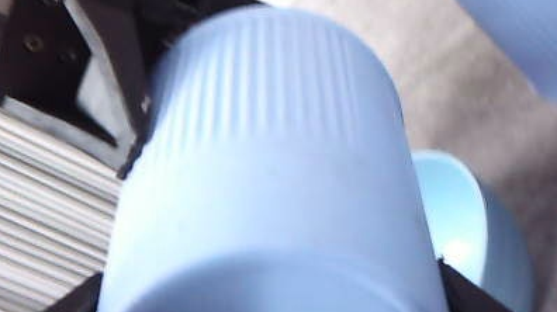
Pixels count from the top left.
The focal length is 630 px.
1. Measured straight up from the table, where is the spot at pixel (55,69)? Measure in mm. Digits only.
214
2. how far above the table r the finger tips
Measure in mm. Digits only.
161
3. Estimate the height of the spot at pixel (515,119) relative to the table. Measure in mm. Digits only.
0
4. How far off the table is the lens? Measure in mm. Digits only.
217
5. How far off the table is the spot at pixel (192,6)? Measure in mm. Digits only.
188
